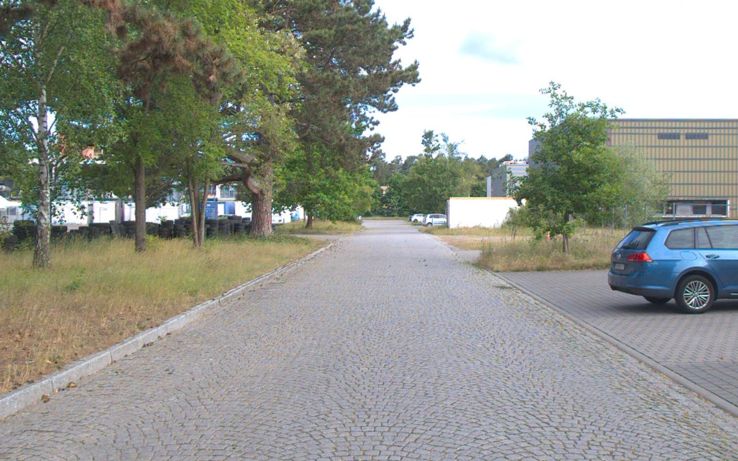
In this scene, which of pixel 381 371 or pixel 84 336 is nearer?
pixel 381 371

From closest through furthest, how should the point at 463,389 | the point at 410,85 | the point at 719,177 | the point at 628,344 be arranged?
the point at 463,389
the point at 628,344
the point at 410,85
the point at 719,177

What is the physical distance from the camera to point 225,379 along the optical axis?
24.3ft

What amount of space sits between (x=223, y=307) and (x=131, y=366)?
5.64 metres

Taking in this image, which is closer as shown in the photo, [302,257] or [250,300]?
[250,300]

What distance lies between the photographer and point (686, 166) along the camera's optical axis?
244 ft

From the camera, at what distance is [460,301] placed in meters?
14.0

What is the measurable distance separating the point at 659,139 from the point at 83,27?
68120 mm

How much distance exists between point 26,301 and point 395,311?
215 inches

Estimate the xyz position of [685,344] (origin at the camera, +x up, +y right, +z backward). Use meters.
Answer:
(-1.40, 4.07, -9.70)

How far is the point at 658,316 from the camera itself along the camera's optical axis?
40.0 feet

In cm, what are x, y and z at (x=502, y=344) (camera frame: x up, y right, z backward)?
(-134, 164, -932)

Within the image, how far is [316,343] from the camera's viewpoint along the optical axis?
9186mm

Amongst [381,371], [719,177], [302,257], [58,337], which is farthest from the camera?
[719,177]

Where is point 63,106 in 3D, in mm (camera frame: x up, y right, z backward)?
(2964, -7629, -19211)

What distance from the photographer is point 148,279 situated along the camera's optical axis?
1290cm

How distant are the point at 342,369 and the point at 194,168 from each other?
18.5 meters

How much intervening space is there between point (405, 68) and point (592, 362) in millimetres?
29790

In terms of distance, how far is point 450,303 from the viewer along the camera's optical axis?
1383 cm

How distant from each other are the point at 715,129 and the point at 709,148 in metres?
1.90

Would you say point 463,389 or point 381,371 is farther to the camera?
point 381,371

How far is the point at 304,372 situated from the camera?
763 centimetres

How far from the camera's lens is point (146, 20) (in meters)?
10.1
